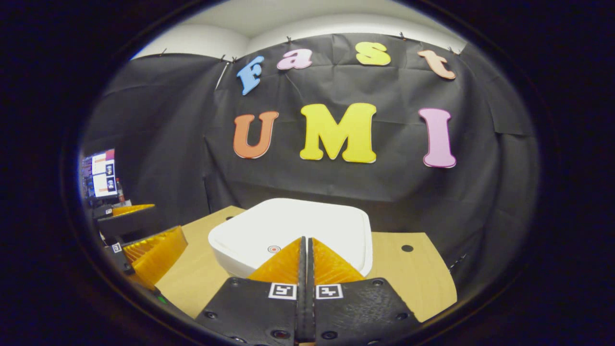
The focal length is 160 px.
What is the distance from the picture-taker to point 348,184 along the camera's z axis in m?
0.638

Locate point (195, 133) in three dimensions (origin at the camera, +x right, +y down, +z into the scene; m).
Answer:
(-0.802, -0.356, 0.811)

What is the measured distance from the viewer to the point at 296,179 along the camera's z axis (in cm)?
72.4

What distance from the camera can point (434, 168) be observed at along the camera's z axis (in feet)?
1.557

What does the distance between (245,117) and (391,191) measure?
88.9cm

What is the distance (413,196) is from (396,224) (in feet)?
0.539

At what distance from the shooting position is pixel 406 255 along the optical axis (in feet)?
1.378

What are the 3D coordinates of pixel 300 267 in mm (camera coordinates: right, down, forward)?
(-6, 71, 90)

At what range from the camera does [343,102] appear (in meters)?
0.599

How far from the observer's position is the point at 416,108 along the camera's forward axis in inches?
18.66

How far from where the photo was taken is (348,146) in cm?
62.4

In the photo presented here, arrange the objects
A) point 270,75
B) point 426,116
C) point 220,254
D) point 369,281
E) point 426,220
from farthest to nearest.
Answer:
point 270,75, point 426,220, point 426,116, point 220,254, point 369,281

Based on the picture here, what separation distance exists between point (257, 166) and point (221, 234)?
0.663 m

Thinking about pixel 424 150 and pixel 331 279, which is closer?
pixel 331 279

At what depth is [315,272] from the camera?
0.084 m

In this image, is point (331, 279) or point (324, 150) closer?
point (331, 279)

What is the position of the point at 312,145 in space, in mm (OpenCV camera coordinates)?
(14, -171, 683)

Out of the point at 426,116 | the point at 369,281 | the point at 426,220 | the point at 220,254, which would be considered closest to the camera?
the point at 369,281

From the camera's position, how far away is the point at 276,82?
0.706m

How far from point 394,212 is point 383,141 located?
349mm

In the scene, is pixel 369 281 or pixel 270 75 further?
pixel 270 75

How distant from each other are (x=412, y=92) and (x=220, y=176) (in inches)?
48.25

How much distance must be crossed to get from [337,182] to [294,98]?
1.705 feet
